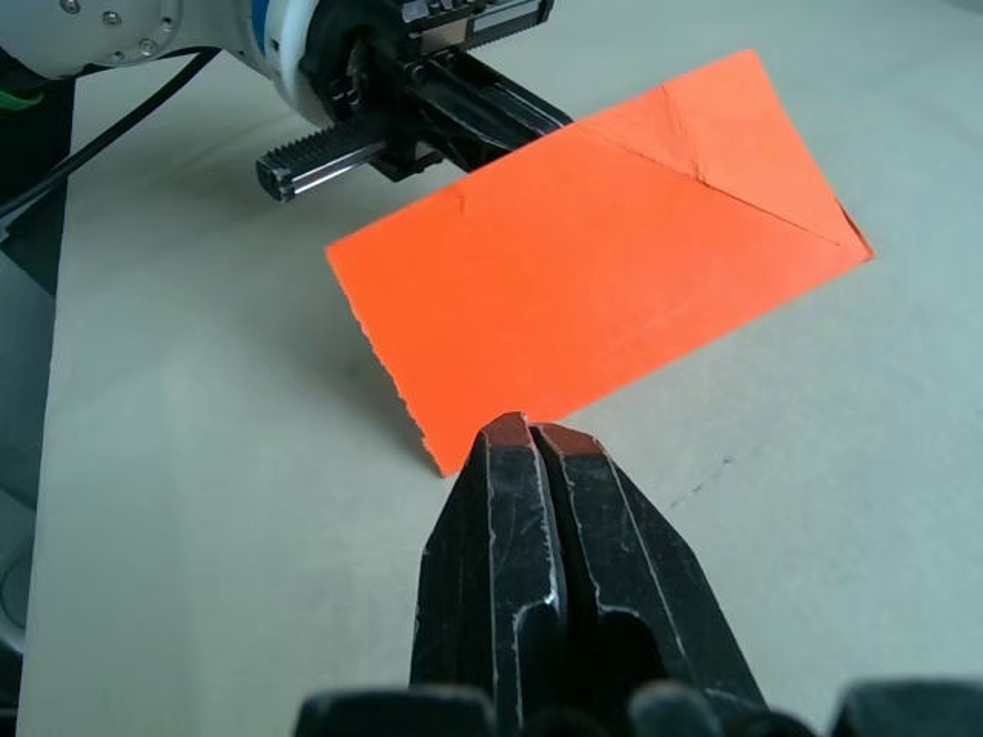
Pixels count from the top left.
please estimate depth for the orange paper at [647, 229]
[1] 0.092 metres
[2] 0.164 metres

[2]

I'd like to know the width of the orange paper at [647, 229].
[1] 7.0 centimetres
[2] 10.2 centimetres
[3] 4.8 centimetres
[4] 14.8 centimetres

[1]

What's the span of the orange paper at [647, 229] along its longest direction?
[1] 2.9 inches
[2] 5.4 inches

[2]

